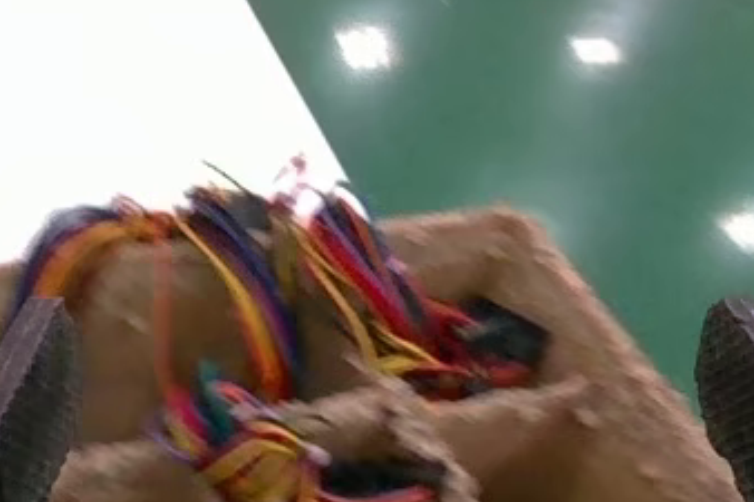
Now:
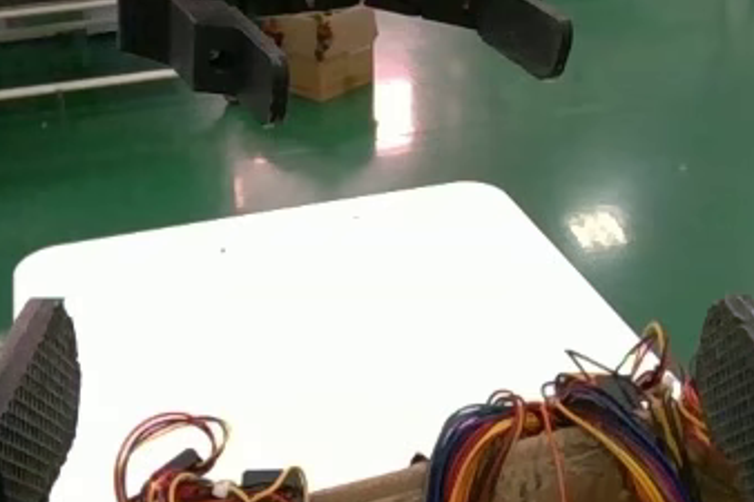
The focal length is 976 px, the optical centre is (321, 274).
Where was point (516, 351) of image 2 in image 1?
[213, 156]
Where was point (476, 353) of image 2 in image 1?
[171, 152]
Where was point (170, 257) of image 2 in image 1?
out of view
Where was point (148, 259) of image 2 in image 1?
out of view
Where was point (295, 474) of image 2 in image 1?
out of view
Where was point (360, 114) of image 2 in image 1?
out of view
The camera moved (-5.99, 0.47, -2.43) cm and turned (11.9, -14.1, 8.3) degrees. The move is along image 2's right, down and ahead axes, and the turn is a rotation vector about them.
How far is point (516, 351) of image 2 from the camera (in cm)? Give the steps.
Same point in image 1: (213, 156)
Lens distortion: small
Without the rotation = (213, 156) rotated by (-11.9, 14.1, -8.3) degrees = (453, 359)
Disparity in x = 453 - 516 = -63 px
Pixels from centre = 453 - 321 = 132 px
Depth = (focal length × move right - pixels from centre × move ahead) / disparity = (976 × (-5.99) - 132 × (-2.43)) / (-63) = (-5846.24 - (-320.76)) / (-63) = -5525.48 / (-63) = 87.7 cm
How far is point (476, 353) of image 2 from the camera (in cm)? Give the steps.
Same point in image 1: (171, 152)
Lens distortion: small
Without the rotation = (171, 152) rotated by (-11.9, 14.1, -8.3) degrees = (412, 361)
Disparity in x = 412 - 476 = -64 px
Pixels from centre = 412 - 321 = 91 px
Depth = (focal length × move right - pixels from centre × move ahead) / disparity = (976 × (-5.99) - 91 × (-2.43)) / (-64) = (-5846.24 - (-221.13)) / (-64) = -5625.11 / (-64) = 87.9 cm
